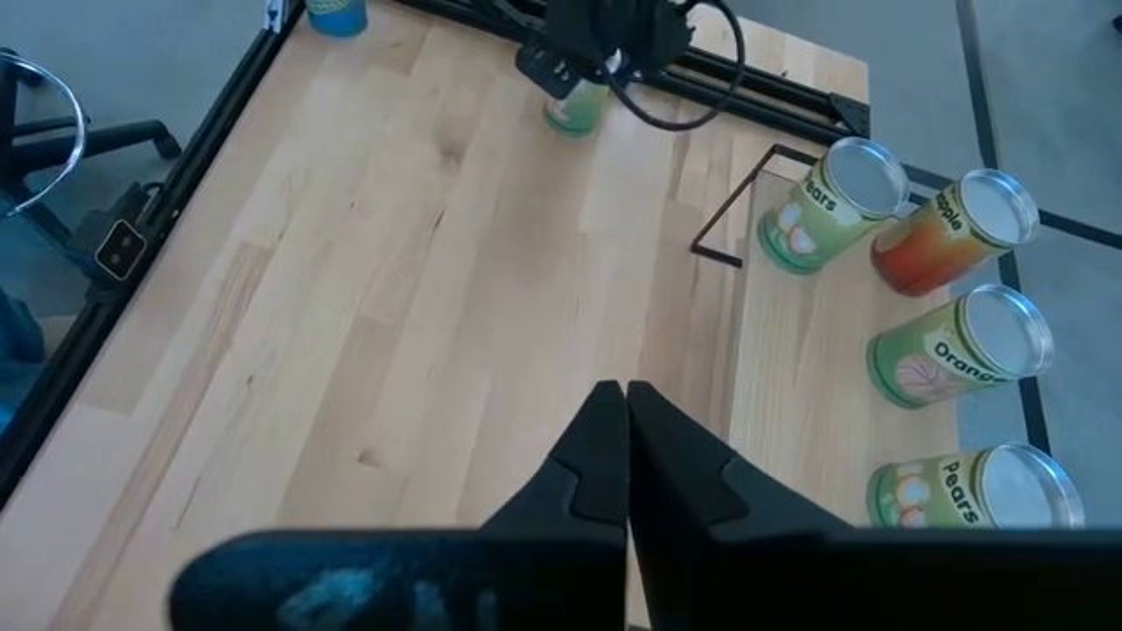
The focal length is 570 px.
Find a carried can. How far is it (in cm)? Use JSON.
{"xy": [851, 193], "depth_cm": 40.7}
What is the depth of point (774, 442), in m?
0.42
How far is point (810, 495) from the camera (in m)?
0.41
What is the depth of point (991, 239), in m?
0.42
